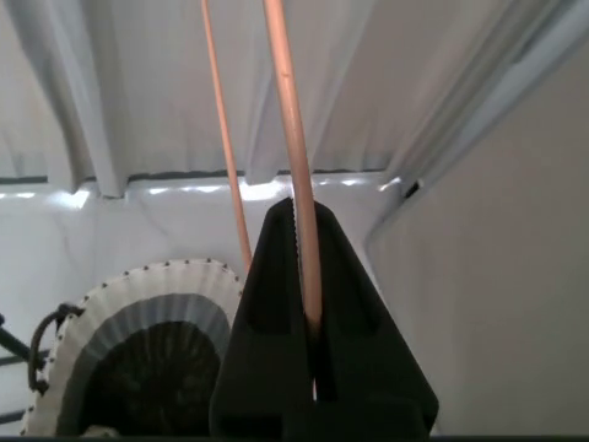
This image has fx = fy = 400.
Distance of pixel [384, 102] from the lens? Tell me briefly.
Estimated at 52.1 inches.

How far does pixel [96, 139] lie from the point of view of this shot? Tell me briefly.
Estimated at 41.5 inches.

Please identify which of pixel [410, 106] and pixel [448, 410] is nearest the camera. Answer in a sentence.
Pixel [448, 410] is the nearer one.

From this vantage point, how far off is pixel [433, 241]? Tell me briefly.
About 46.7 inches from the camera.

Please report the distance between the lens and pixel [16, 386]. Tell me briefly.
Roughly 37.8 inches.

